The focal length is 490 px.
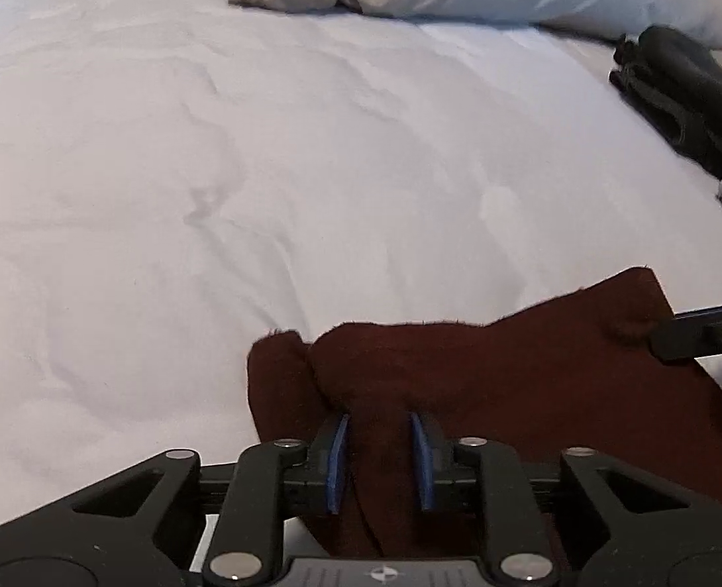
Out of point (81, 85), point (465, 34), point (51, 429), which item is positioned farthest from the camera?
point (465, 34)

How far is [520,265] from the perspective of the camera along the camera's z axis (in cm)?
28.6

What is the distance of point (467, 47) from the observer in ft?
1.688

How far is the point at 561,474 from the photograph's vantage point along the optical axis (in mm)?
87

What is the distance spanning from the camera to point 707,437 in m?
0.169

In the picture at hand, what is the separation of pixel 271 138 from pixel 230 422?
0.207m

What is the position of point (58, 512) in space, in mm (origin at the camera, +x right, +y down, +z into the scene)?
(-50, 35, 64)

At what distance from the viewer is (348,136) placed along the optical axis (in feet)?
1.127

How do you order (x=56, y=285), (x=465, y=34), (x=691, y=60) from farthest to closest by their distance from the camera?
(x=465, y=34) > (x=691, y=60) > (x=56, y=285)

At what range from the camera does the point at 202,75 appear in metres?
0.376

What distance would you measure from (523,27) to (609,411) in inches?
24.65

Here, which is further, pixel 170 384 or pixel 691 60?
pixel 691 60

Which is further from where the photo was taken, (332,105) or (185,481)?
(332,105)

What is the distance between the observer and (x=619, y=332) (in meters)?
0.201

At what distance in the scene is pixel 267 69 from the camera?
396 mm

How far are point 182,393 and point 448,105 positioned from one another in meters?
0.327

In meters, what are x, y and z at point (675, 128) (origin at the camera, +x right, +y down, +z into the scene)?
(0.347, -0.188, 0.448)

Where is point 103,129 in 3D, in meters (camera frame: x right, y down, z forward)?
(-0.187, -0.119, 0.309)

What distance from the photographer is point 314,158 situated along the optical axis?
1.049ft

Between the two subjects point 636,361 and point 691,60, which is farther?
point 691,60

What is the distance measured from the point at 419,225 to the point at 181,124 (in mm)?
185

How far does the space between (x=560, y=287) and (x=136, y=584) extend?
276 millimetres

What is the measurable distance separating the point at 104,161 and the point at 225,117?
0.096 m
